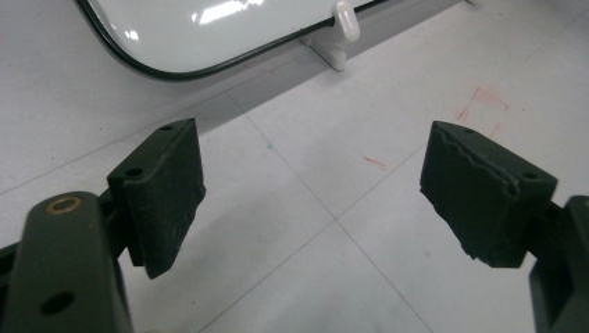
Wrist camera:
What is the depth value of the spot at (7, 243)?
Estimated at 115 mm.
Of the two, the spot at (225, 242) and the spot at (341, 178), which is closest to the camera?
the spot at (225, 242)
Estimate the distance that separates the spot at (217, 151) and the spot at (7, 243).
Somewhere around 88 mm.
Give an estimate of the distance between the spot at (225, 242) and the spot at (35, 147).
About 97 mm.
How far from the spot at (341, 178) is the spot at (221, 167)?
Straight line: 61 mm.
